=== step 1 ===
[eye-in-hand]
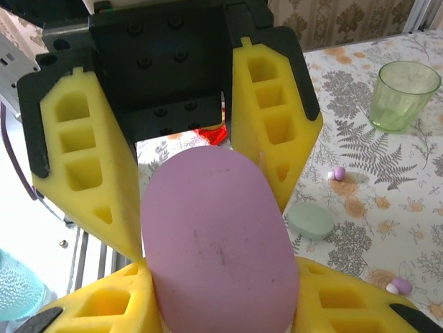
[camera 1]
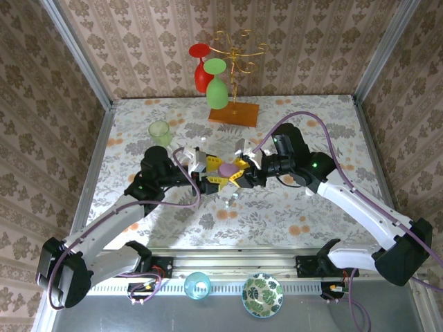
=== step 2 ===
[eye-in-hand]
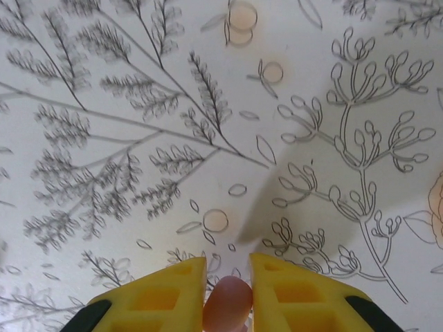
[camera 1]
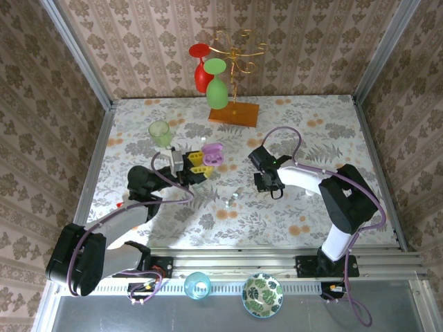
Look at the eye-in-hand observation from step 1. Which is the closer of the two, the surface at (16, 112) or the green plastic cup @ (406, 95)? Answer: Weighing the surface at (16, 112) against the green plastic cup @ (406, 95) for camera distance, the nearer is the surface at (16, 112).
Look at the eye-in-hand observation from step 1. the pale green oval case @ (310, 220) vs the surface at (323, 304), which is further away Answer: Between the pale green oval case @ (310, 220) and the surface at (323, 304), the greater distance from the camera belongs to the pale green oval case @ (310, 220).
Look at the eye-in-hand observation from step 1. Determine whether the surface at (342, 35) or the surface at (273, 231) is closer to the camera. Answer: Looking at the surface at (342, 35) and the surface at (273, 231), the camera sits closer to the surface at (273, 231).
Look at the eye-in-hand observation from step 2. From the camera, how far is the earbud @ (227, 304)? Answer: The earbud @ (227, 304) is at a depth of 83mm.
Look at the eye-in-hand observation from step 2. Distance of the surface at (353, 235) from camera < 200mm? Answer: yes
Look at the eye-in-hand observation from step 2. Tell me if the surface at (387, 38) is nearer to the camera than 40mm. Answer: no
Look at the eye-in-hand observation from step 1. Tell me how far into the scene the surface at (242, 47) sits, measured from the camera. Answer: The camera is separated from the surface at (242, 47) by 105mm.
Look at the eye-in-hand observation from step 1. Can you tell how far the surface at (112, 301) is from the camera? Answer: The surface at (112, 301) has a depth from the camera of 68mm.
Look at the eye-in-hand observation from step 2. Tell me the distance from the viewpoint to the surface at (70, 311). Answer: Measured from the camera, the surface at (70, 311) is 103mm away.
